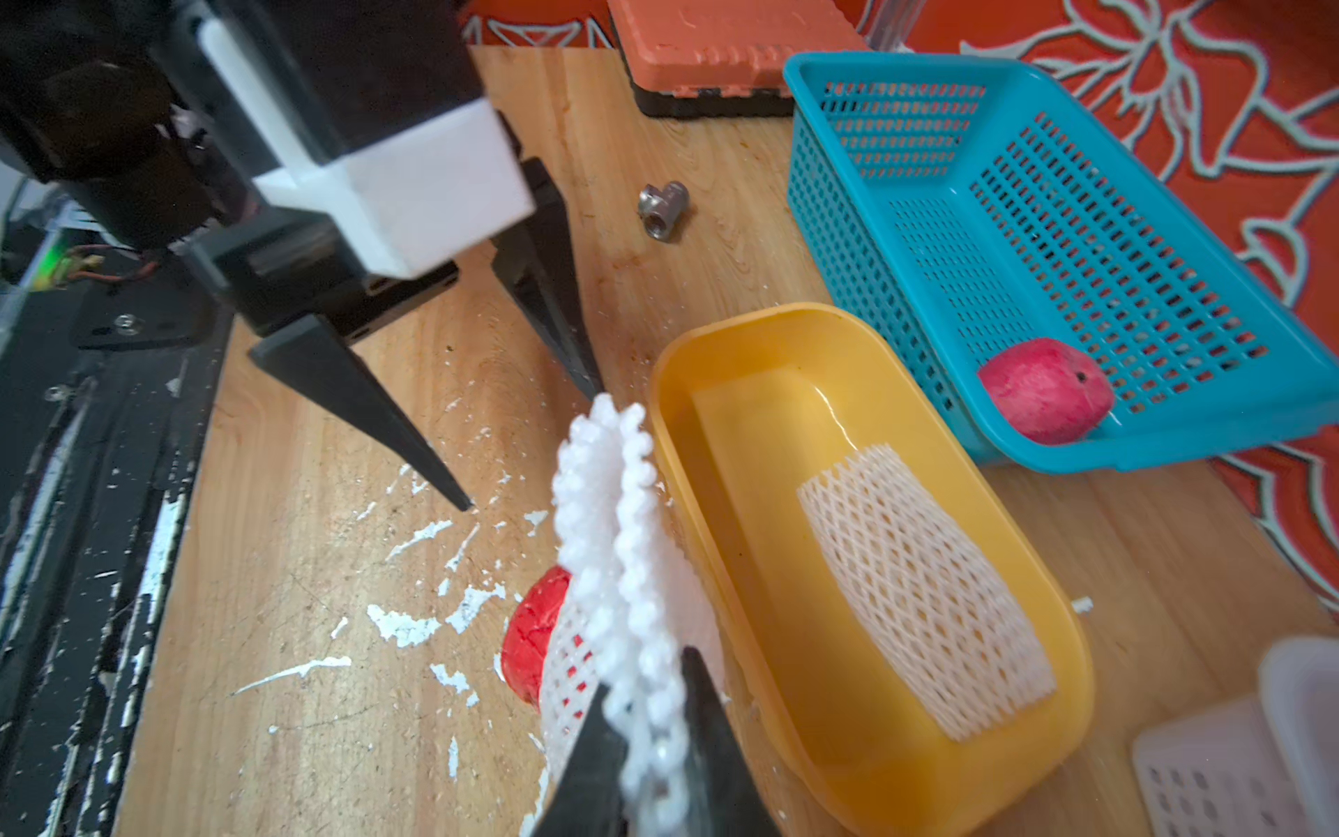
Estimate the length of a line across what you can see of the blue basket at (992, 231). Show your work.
Real size ≈ 36.0 cm
Opposite edges: (805, 55), (1202, 456)
Size in the image = √((1202 - 805)² + (456 - 55)²) = 564 px
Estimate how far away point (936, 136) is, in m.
0.462
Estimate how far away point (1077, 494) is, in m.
0.345
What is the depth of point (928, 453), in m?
0.282
